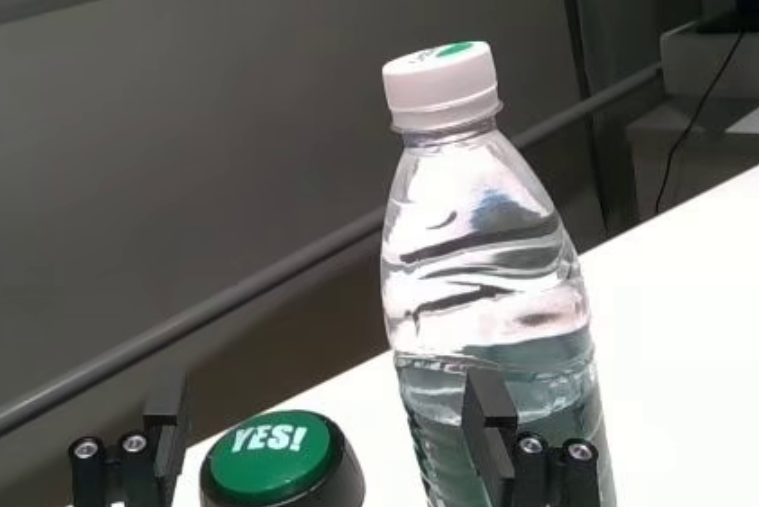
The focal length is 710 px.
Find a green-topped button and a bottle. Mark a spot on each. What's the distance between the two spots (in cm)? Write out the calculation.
Green-topped button: pixel (273, 459), depth ≈ 34.8 cm
Bottle: pixel (482, 287), depth ≈ 21.1 cm
Offset in the image plane ≈ 12.1 cm
Depth offset = 34.8 - 21.1 = 13.7 cm
Total distance = √(offset in the image plane² + depth offset²) = √(12.1² + 13.7²) = 18.3 cm
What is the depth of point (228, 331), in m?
0.91
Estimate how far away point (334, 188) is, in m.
0.99
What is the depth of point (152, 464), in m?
0.14
